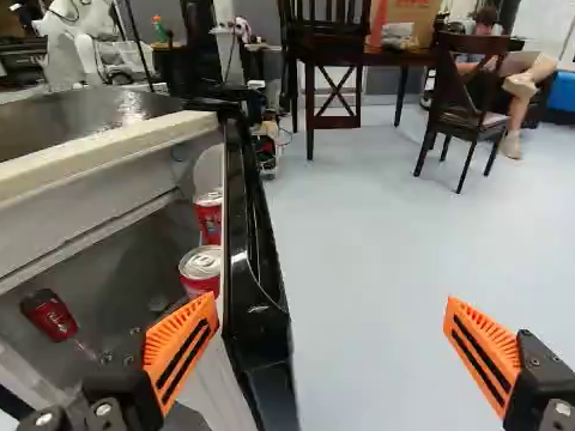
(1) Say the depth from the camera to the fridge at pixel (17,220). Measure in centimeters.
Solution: ~42.1 cm
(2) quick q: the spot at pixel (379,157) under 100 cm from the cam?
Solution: nope
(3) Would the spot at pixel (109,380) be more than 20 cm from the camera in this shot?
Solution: nope
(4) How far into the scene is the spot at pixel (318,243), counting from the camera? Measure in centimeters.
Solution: ~145.9 cm
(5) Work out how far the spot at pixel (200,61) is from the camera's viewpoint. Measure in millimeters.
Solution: ~2622 mm
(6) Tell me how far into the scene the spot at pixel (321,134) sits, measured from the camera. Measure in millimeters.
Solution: ~2881 mm
